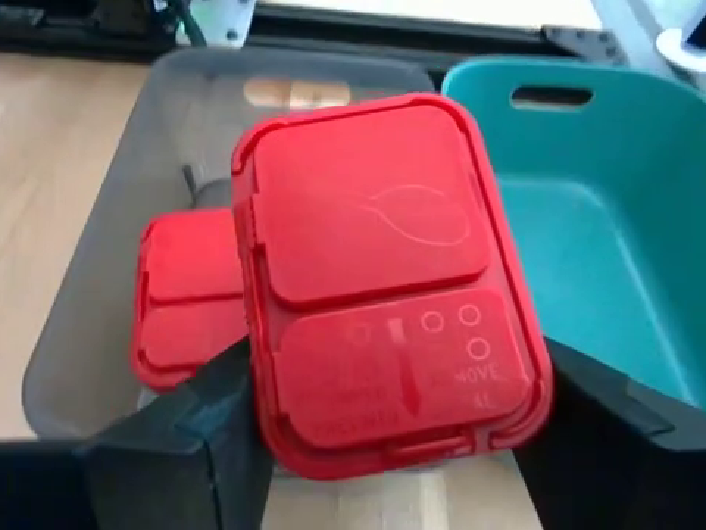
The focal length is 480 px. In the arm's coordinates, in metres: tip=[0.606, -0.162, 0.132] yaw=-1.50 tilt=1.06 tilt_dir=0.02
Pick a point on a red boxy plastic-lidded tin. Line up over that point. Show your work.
Red boxy plastic-lidded tin: pixel (390, 280)
Spot straight below the gripper: (381, 347)
Error right in the image ≈ -0.005 m
Error up in the image ≈ -0.008 m, ignoring height (the point only appears above the landing spot because of the viewpoint)
Image right, in the arm's axes = (cos(yaw), sin(yaw)) = (cos(-1.50), sin(-1.50)) = (0.071, -0.997)
Image up, in the arm's axes = (-sin(yaw), cos(yaw)) = (0.997, 0.071)
Move = error right × image right + error up × image up = -0.005 × (0.071, -0.997) + (-0.008) × (0.997, 0.071) = (-0.008, 0.004) m
Target = tip + move = (0.606, -0.162) + (-0.008, 0.004) = (0.598, -0.158) m
Distance to move = √((-0.008)² + 0.004²) = 0.009 m
Lined up before moving (within 0.02 m)? 0.009 < 0.02, so yes
